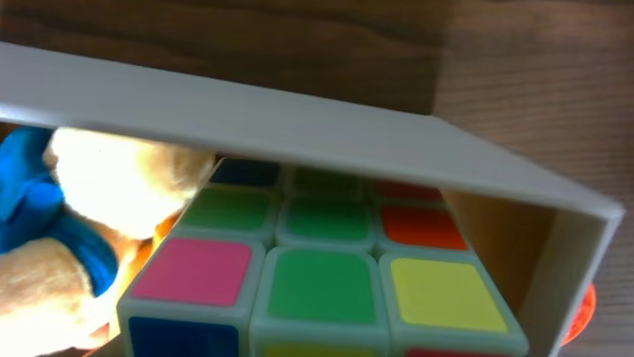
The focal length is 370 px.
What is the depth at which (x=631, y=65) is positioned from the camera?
16.4 cm

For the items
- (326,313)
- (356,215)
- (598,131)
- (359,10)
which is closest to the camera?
(326,313)

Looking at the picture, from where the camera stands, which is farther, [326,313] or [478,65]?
[478,65]

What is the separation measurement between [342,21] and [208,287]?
0.127 metres

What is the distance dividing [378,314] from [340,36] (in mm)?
124

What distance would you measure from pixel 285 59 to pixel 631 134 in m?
0.164

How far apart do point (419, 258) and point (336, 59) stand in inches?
4.26

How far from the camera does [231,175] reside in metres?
0.094

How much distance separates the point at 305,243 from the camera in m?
0.073

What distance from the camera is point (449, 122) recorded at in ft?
0.548

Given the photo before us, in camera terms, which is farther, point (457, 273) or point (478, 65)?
point (478, 65)

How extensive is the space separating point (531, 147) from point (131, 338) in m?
0.179

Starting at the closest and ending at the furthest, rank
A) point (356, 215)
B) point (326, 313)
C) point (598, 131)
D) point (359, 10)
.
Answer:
point (326, 313), point (356, 215), point (359, 10), point (598, 131)

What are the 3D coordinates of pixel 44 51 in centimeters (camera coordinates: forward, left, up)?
(14.7, 11.1, 5.2)

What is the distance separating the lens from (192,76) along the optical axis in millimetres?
154

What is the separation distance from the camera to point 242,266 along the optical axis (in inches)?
2.59

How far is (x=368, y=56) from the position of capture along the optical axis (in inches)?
6.17

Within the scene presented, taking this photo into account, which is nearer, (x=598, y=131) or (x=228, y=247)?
(x=228, y=247)

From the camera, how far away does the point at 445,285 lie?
0.212ft

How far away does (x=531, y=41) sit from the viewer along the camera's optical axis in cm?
15.8

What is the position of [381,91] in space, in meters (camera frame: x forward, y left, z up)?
(0.161, -0.028, 0.038)

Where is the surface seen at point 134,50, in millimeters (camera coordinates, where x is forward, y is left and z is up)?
(151, 75, 53)

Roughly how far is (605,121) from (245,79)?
0.164m
